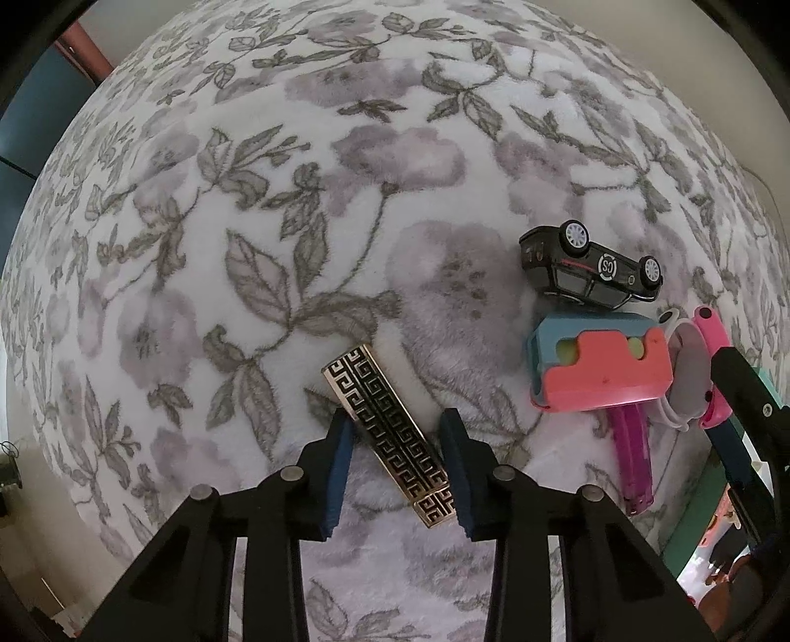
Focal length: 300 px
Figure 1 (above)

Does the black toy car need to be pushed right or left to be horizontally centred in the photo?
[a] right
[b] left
b
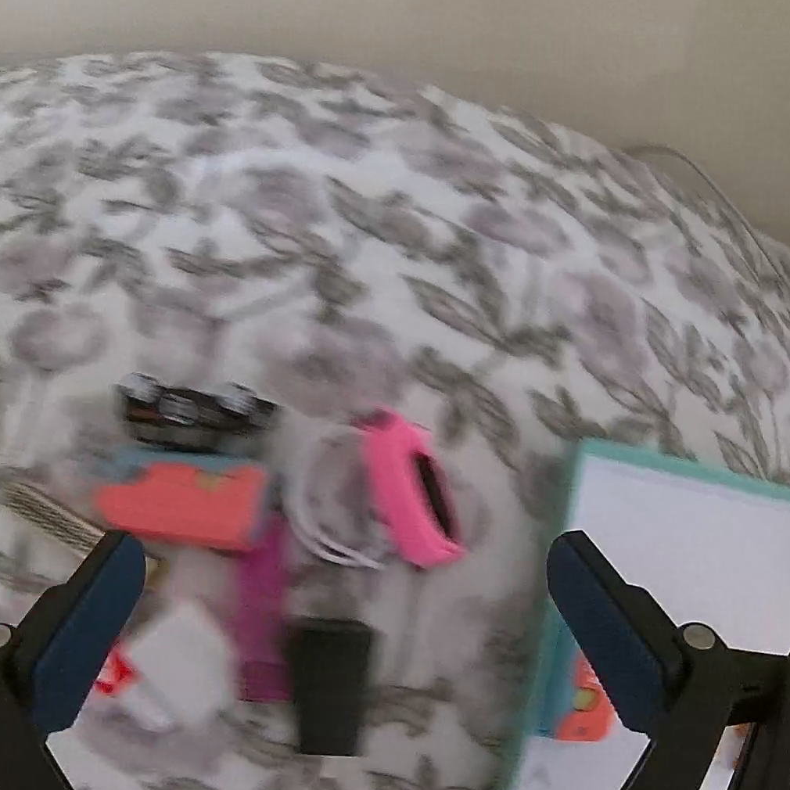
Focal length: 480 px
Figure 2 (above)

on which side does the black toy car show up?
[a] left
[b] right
a
